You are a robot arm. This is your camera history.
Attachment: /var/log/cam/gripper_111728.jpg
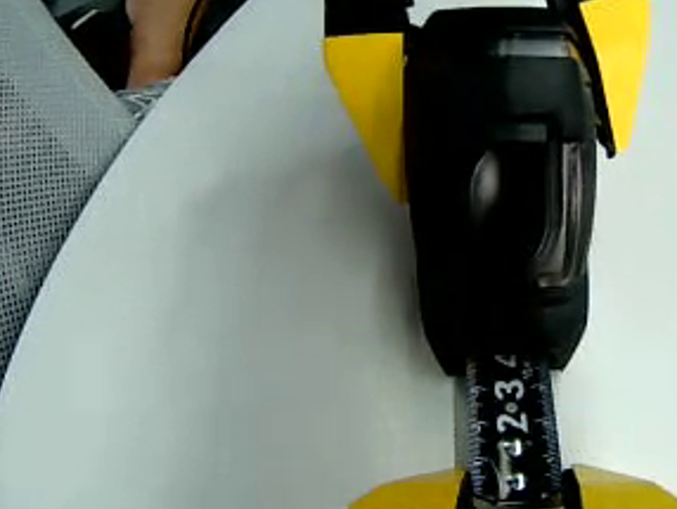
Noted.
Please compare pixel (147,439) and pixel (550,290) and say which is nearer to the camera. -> Pixel (550,290)
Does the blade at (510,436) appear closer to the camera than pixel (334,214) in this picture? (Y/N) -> Y
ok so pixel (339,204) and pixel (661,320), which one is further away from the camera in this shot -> Pixel (339,204)
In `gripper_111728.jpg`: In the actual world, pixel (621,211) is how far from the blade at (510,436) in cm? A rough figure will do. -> 10 centimetres
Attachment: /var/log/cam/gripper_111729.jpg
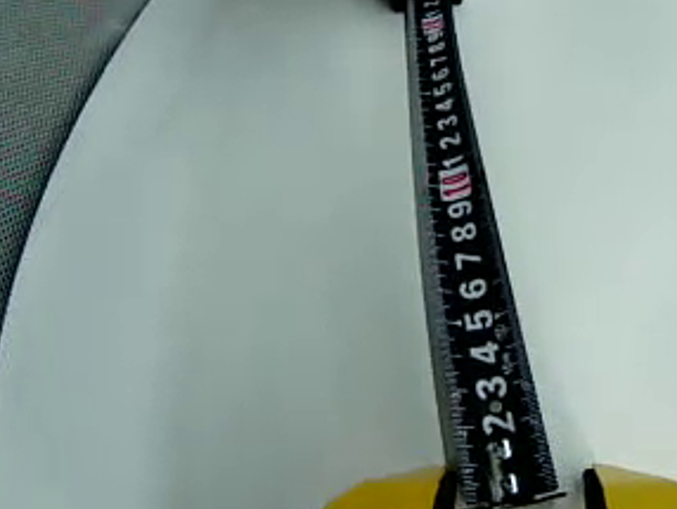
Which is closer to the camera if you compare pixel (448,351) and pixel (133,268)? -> Pixel (448,351)
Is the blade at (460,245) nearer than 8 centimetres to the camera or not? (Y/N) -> N
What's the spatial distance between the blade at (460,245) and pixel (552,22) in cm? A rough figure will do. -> 14 centimetres
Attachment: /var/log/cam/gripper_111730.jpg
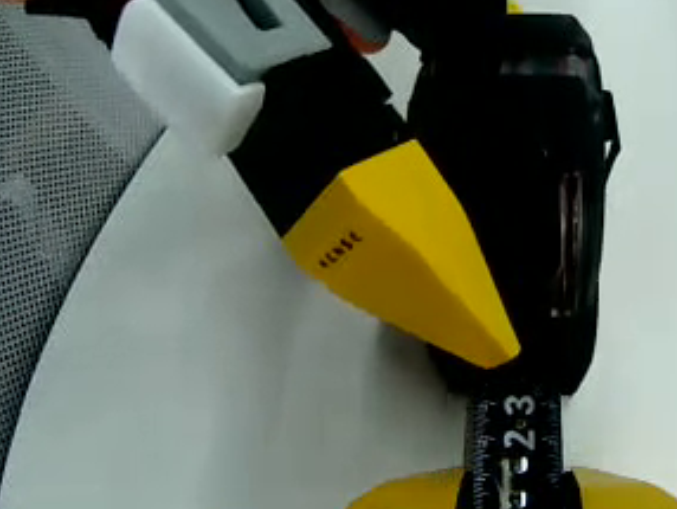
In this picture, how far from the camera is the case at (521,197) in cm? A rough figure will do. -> 9 centimetres
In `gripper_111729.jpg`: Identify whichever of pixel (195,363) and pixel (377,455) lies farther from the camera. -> Pixel (195,363)
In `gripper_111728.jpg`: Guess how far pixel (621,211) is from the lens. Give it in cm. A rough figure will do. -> 16 centimetres
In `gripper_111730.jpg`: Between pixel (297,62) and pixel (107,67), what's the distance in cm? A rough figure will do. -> 27 centimetres
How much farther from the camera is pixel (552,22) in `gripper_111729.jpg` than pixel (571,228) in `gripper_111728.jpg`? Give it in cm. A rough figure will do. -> 11 centimetres
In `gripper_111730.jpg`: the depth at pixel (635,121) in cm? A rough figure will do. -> 18 centimetres
